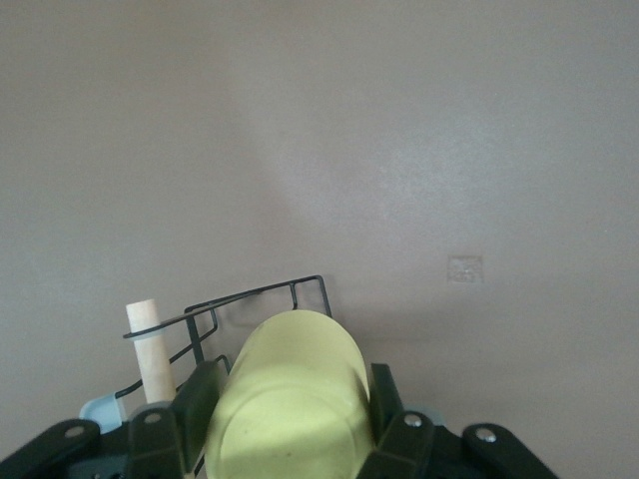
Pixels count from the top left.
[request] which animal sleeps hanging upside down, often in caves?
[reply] Bats sleep hanging upside down, often in caves.
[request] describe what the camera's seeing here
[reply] A black gripper holds a pale yellow-green cup over a plain greyish surface, with a dark wire rack holding a pale stick-like object behind it to the left.
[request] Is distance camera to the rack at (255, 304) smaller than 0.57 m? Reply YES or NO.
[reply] YES.
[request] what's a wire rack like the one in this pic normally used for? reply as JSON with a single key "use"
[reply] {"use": "holding or drying items such as dishes"}
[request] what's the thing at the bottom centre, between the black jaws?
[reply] It's a pale yellow-green cup, seen with its base towards the camera.
